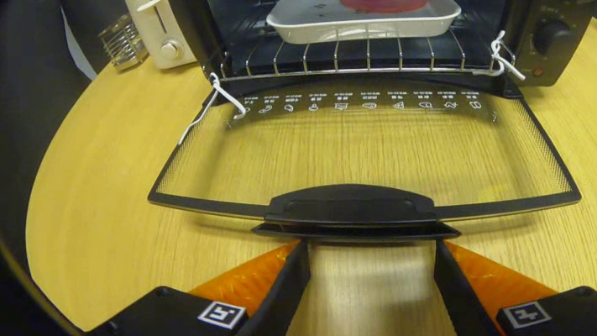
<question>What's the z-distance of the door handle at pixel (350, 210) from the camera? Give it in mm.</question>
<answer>126 millimeters</answer>
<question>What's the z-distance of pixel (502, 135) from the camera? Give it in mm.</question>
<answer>168 millimeters</answer>
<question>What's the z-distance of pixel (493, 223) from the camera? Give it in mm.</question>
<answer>139 millimeters</answer>
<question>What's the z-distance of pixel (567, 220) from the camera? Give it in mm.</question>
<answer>119 millimeters</answer>
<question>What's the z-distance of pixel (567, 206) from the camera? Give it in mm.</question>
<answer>124 millimeters</answer>
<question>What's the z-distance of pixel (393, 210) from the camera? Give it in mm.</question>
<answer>120 millimeters</answer>
